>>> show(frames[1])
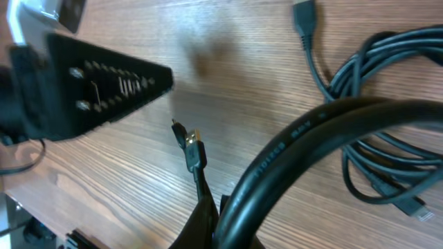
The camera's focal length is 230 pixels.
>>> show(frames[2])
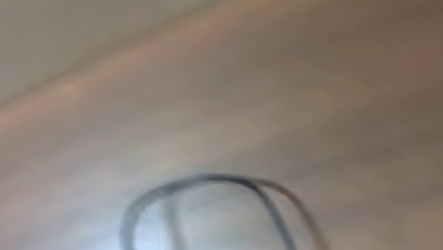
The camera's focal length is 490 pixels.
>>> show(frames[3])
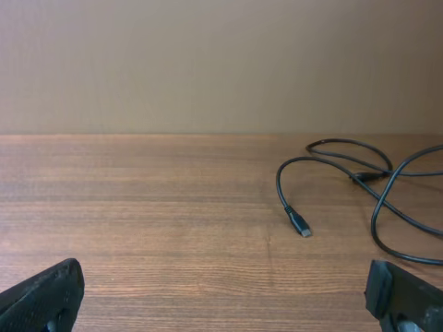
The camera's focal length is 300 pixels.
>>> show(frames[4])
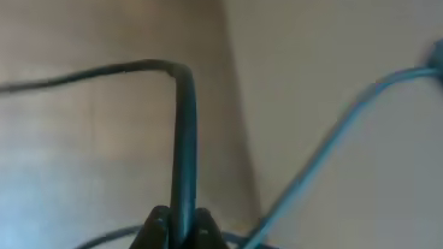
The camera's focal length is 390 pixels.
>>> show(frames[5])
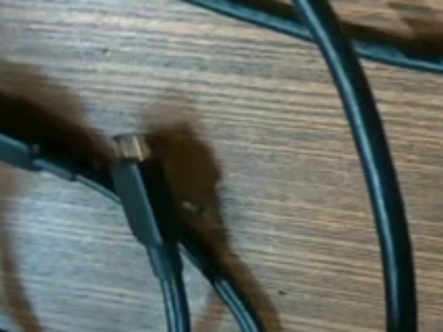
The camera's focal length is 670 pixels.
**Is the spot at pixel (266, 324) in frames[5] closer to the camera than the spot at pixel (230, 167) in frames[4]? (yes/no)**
Yes.

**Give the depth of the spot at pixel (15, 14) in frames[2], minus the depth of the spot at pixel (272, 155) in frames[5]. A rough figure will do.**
392 mm.

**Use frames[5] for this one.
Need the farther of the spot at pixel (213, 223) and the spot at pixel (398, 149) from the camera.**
The spot at pixel (213, 223).

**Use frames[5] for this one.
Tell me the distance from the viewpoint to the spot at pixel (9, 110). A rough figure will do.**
About 176 mm.

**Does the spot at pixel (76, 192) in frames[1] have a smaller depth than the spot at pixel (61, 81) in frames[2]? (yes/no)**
Yes.

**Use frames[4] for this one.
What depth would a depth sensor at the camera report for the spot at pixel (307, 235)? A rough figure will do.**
About 838 mm.

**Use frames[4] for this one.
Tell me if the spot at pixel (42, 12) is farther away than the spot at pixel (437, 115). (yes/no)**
No.

